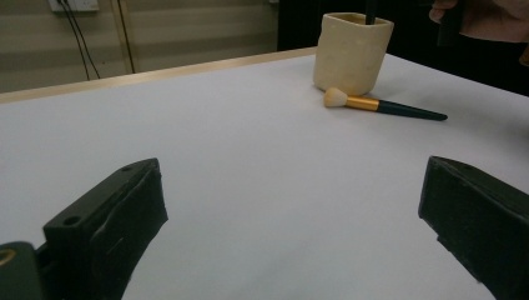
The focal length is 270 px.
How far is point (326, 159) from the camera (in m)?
0.290
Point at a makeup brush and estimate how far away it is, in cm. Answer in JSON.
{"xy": [337, 98], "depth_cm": 38.3}
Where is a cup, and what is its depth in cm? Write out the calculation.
Location: (353, 41)
Edges: (317, 47), (382, 60)
Span in the image = √((382 - 317)² + (60 - 47)²) = 66 px
Actual span ≈ 9.6 cm
Distance from the camera = focal length × actual span / span in the image = 270 × 9.6 / 66 = 39.3 cm
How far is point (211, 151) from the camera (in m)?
0.286
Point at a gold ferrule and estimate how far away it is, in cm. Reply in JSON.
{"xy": [357, 103], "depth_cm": 38.7}
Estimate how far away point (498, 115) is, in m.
0.411
